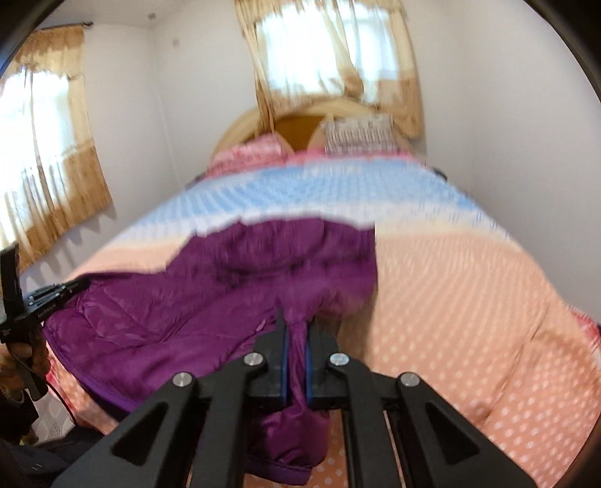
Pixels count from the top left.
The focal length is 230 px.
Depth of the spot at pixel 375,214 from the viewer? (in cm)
Approximately 61.0cm.
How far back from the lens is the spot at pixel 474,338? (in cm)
22.1cm, roughly.
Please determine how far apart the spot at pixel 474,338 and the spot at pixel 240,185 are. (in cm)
roughly 114.9cm
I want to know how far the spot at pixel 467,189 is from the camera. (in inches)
It's roughly 63.4in from the lens.
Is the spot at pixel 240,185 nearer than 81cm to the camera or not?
no
